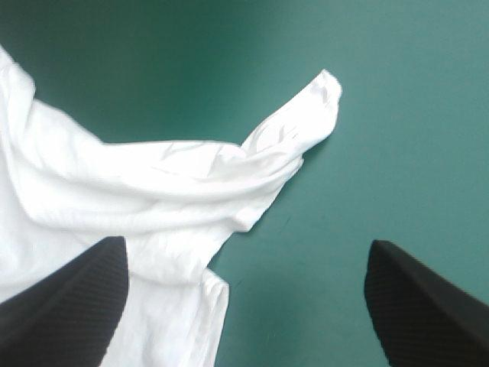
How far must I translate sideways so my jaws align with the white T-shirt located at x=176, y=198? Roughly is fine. 8 centimetres left.
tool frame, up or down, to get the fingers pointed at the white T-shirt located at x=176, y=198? Down.
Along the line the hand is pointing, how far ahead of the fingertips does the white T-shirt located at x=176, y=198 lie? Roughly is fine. Roughly 27 centimetres.
